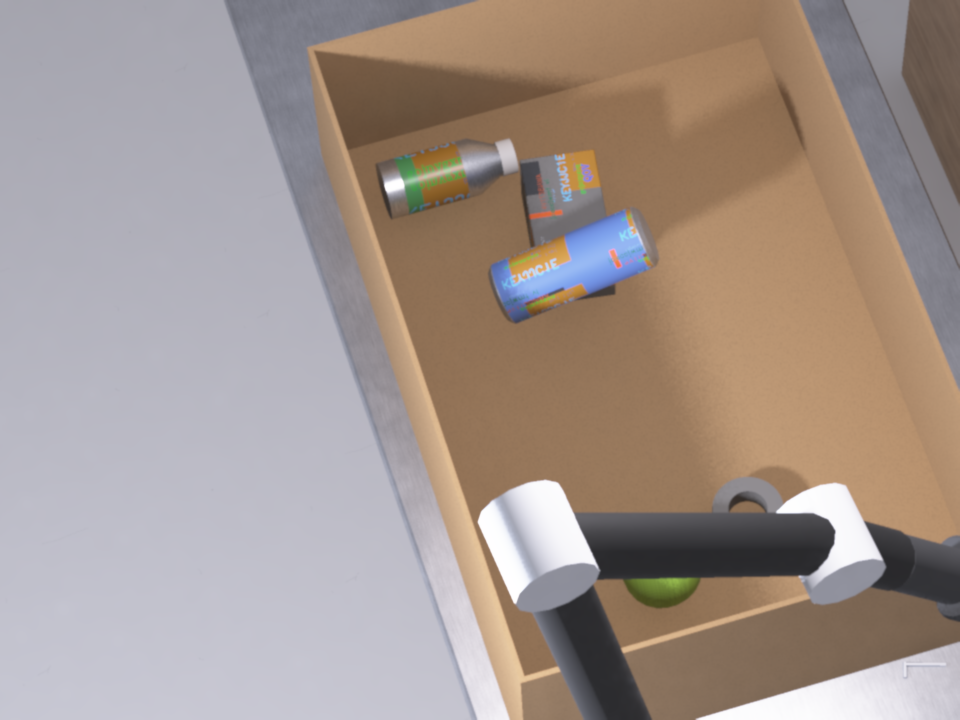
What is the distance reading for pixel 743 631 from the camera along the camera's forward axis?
303.1 cm

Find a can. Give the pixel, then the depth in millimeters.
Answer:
(573, 265), 3228 millimeters

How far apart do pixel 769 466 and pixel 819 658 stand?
20.2 cm

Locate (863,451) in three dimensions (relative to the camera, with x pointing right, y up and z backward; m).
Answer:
(0.316, -0.075, -3.260)

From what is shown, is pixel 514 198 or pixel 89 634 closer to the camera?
pixel 514 198

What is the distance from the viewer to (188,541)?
415.6 cm

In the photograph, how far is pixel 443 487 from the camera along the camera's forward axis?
316.3 centimetres

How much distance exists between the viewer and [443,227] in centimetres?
337.5

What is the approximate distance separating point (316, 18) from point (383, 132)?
14.3cm

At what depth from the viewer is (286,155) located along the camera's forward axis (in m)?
3.419

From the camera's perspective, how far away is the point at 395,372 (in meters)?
3.299

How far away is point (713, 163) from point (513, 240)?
187 millimetres

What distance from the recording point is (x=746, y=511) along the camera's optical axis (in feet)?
10.621

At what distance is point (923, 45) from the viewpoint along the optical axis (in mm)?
4268

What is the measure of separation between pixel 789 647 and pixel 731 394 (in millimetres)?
285

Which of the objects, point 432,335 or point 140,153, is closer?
point 432,335

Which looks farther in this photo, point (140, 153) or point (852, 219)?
point (140, 153)

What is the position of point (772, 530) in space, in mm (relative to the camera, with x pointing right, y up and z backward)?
(192, -112, -2598)
